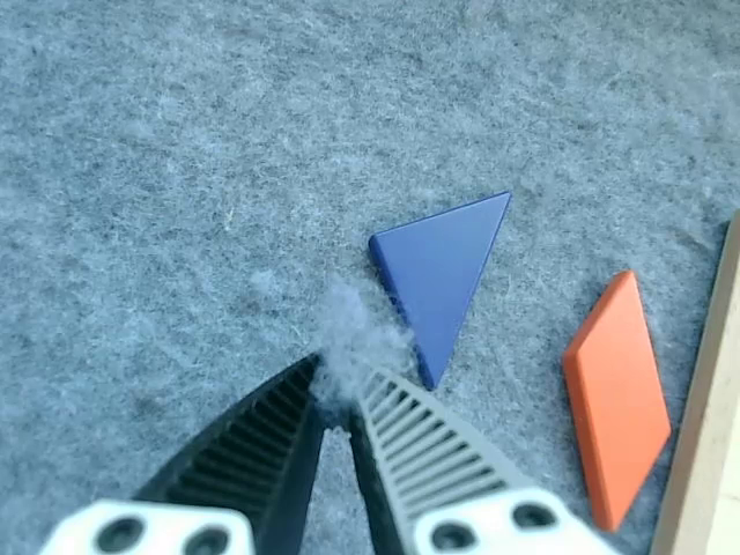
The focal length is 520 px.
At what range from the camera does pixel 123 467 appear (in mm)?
131

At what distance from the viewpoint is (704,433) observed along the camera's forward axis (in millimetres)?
145

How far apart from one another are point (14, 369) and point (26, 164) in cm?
5.6

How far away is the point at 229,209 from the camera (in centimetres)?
15.0

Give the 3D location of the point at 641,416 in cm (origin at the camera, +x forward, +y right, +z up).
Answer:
(14.4, 7.4, -3.8)

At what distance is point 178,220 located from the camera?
0.482ft

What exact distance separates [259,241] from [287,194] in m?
0.02

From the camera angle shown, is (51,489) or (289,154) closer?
(51,489)

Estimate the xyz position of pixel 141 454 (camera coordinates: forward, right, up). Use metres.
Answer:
(0.132, -0.057, -0.044)

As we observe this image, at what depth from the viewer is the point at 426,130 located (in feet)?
0.54

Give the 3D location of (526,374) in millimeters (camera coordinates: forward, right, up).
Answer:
(151, 45, -27)

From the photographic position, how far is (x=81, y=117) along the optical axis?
0.15 metres

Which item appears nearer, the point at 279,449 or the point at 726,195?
the point at 279,449

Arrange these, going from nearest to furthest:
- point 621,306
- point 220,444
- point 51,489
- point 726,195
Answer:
point 220,444 < point 51,489 < point 621,306 < point 726,195

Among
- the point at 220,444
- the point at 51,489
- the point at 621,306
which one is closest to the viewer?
the point at 220,444

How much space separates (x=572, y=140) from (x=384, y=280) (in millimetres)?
81

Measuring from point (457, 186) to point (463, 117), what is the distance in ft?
0.08

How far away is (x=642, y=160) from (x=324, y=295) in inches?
4.52

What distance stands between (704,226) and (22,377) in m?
0.20

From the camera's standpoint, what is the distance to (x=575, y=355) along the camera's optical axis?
14.5 cm

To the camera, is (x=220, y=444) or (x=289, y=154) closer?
(x=220, y=444)

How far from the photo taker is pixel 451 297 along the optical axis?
0.14 meters

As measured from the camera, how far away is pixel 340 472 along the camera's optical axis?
0.452ft
